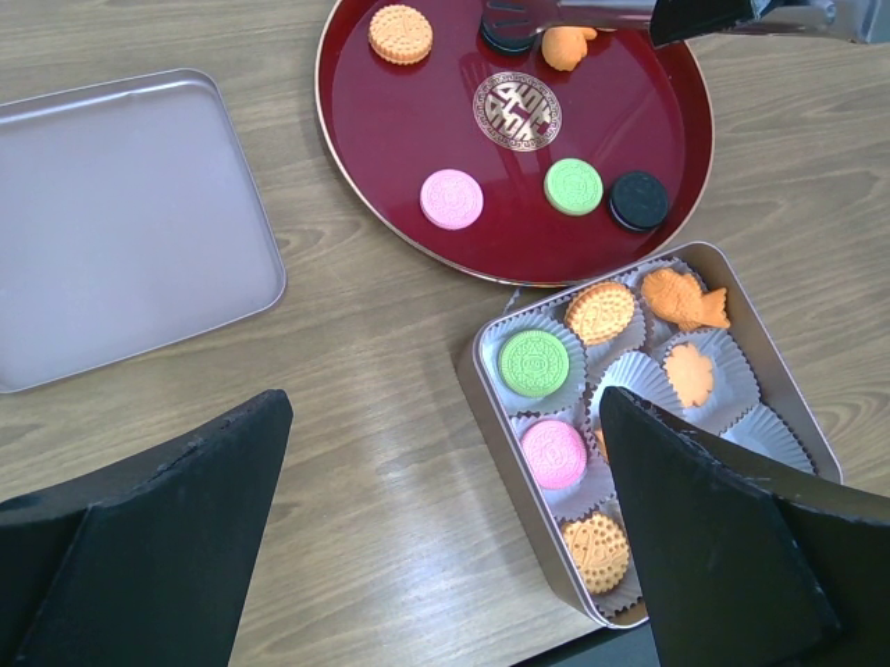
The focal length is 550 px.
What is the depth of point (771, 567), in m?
0.07
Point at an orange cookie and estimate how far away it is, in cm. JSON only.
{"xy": [399, 38], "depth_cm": 39.7}
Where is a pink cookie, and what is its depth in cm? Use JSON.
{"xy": [554, 450], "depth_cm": 34.5}
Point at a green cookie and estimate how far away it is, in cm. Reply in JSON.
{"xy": [533, 360], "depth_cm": 35.2}
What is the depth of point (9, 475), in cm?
30.3
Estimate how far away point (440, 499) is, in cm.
34.0
